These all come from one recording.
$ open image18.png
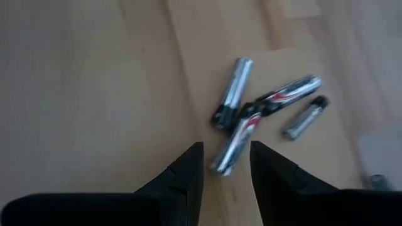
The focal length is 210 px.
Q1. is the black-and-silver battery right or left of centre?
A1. right

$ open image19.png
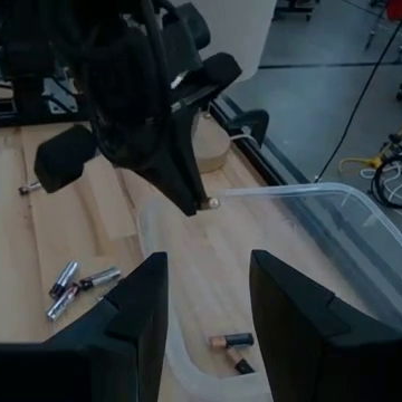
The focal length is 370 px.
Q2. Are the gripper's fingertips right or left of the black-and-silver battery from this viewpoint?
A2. right

